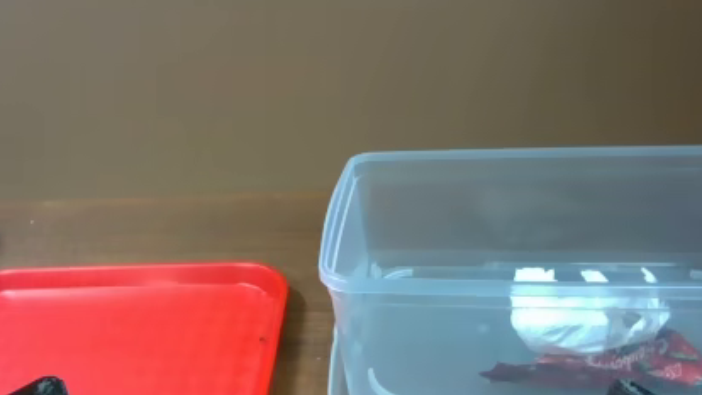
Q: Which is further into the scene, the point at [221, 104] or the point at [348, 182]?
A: The point at [221, 104]
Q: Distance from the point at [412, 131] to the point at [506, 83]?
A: 4.2 inches
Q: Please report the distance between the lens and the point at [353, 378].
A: 12.7 inches
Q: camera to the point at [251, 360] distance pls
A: 15.1 inches
